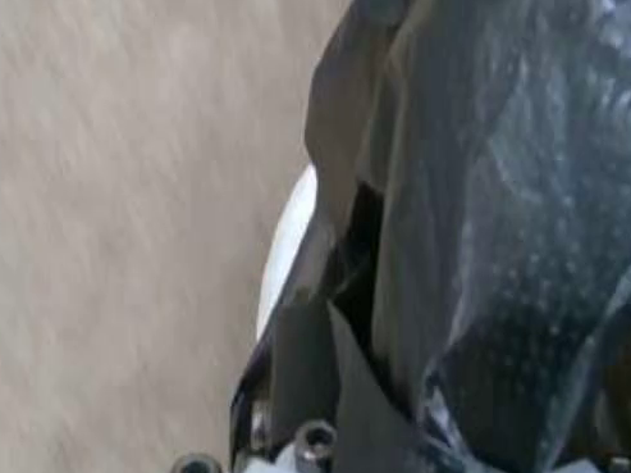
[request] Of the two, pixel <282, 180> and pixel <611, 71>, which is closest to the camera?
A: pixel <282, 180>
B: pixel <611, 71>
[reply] B
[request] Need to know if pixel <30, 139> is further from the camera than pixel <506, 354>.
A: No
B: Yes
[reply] B
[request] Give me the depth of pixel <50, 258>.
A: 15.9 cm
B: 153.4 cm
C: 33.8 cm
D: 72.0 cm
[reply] C
